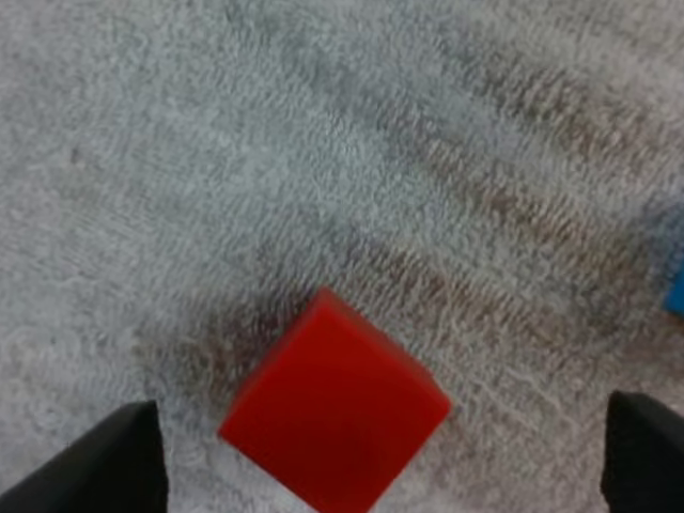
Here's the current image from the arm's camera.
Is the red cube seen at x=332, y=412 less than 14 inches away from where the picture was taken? Yep
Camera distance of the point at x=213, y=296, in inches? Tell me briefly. The point at x=213, y=296 sits 7.4 inches from the camera.
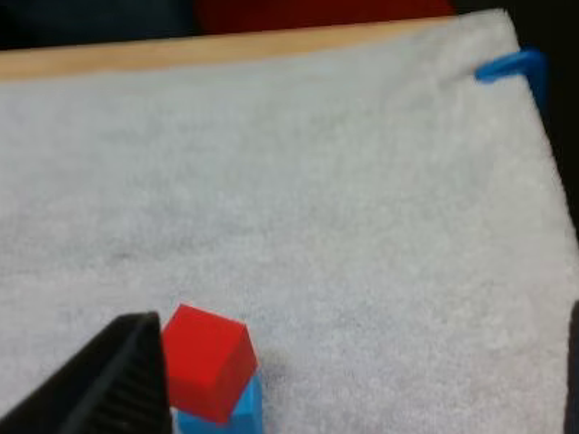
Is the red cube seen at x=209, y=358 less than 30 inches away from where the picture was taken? Yep
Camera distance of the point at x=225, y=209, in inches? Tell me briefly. The point at x=225, y=209 sits 24.0 inches from the camera.
